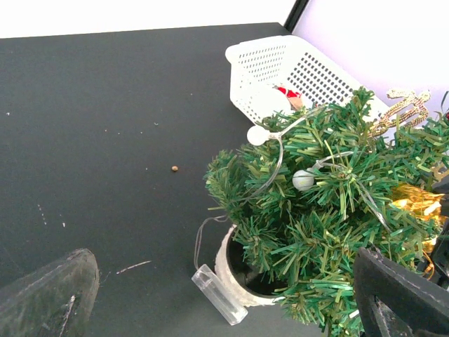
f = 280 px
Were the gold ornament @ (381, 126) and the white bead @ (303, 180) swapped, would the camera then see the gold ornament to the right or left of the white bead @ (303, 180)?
Left.
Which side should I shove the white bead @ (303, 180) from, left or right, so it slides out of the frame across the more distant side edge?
Right.
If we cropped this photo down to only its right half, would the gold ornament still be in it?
Yes.
